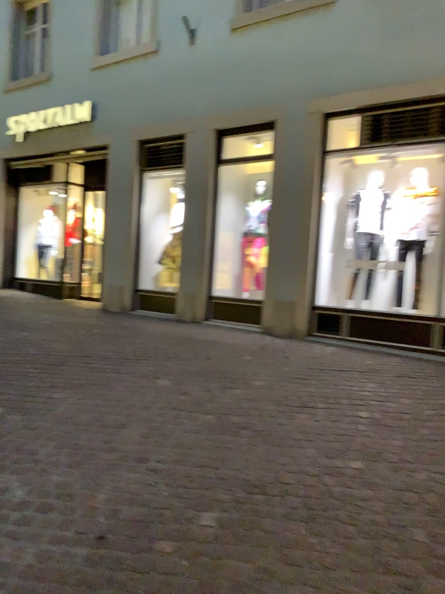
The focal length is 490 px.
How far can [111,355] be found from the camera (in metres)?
4.73

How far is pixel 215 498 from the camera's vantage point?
2359mm

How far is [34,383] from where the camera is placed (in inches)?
152

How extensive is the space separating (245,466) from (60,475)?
0.98 m

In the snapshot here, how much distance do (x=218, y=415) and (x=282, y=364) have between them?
4.61 feet

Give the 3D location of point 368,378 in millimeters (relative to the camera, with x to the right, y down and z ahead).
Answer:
(1273, 759, 4254)

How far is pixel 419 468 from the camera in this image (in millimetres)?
2713

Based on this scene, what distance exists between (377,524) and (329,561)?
379mm

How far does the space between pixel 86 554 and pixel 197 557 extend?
0.44 metres

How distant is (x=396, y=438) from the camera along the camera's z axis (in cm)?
307

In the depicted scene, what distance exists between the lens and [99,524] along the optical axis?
2135mm

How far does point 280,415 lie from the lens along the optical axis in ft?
11.2

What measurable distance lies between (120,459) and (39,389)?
130cm

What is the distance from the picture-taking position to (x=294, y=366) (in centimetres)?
455

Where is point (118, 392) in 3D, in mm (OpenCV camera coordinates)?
(-791, 776, 3756)

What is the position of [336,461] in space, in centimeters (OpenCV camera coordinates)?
(65, 96, 277)

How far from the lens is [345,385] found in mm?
4039
